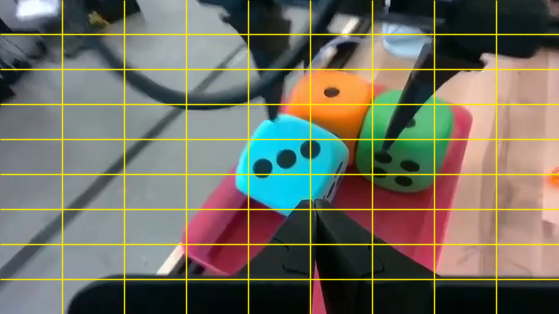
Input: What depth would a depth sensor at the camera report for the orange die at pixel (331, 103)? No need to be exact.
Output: The camera is separated from the orange die at pixel (331, 103) by 305 mm.
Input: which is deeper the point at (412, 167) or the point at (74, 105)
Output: Of the point at (412, 167) and the point at (74, 105), the more distant from the viewpoint is the point at (74, 105).
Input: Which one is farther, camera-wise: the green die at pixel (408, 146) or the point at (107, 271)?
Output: In terms of distance to the camera, between the green die at pixel (408, 146) and the point at (107, 271) the larger belongs to the point at (107, 271).
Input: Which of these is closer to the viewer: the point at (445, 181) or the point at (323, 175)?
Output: Depth-wise, of the point at (445, 181) and the point at (323, 175), the nearer is the point at (323, 175).
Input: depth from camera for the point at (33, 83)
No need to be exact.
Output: The point at (33, 83) sits 2155 mm from the camera.
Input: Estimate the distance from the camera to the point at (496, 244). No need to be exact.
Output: The point at (496, 244) has a depth from the camera of 280 mm.
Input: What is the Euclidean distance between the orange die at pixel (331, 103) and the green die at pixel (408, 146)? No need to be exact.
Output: The orange die at pixel (331, 103) and the green die at pixel (408, 146) sit about 84 mm from each other.
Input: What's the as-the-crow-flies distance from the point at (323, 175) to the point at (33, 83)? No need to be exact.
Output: A string stretched from the point at (323, 175) to the point at (33, 83) would measure 2640 mm.
